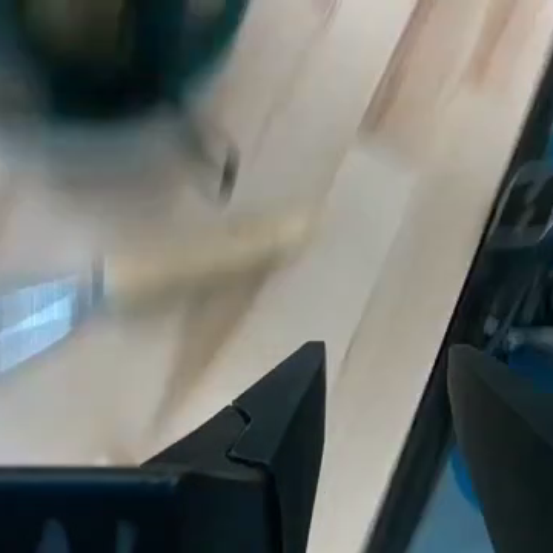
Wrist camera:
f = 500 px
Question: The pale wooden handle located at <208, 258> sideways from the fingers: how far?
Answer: 0.074 meters left, approximately.

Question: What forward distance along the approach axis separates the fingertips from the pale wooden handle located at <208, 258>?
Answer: 0.131 meters along the approach axis.

